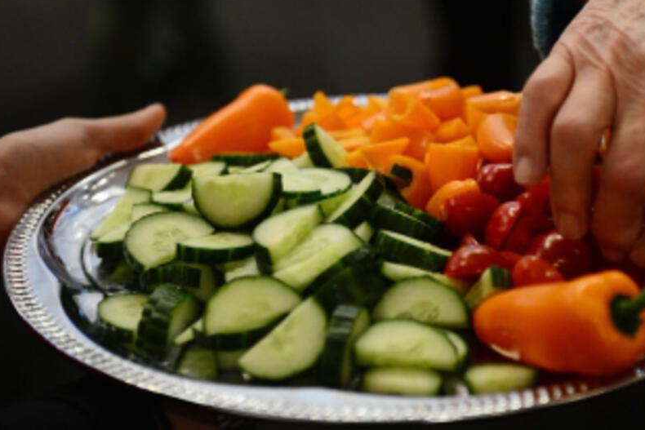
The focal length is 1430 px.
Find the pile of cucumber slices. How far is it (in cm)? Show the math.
Pixel: (291, 278)
Endpoints: (91, 235), (534, 372)
Size in pixels = sqrt((534 - 91)^2 + (372 - 235)^2) = 464 px
Real size ≈ 21.8 cm
Depth = focal length * real size / size in pixels = 1430 * 21.8 / 464 = 67.2 cm
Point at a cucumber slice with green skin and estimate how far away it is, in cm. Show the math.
Pixel: (406, 346)
Endpoints: (357, 342), (455, 351)
Size in pixels = sqrt((455 - 357)^2 + (351 - 342)^2) = 98 px
Real size ≈ 4.3 cm
Depth = focal length * real size / size in pixels = 1430 * 4.3 / 98 = 62.7 cm
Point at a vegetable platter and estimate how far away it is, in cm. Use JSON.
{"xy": [298, 296], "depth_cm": 66.4}
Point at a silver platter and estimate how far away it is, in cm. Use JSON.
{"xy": [73, 299], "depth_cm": 69.3}
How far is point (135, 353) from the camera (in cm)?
65.1
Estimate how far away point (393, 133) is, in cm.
76.5
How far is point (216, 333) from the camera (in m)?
0.642
